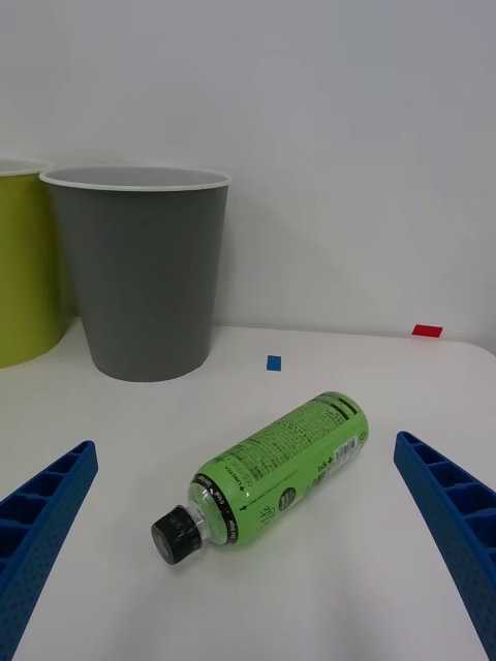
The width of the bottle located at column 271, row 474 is 6.1cm.
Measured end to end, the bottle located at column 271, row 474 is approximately 20.4cm.
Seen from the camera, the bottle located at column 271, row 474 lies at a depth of 29.8cm.
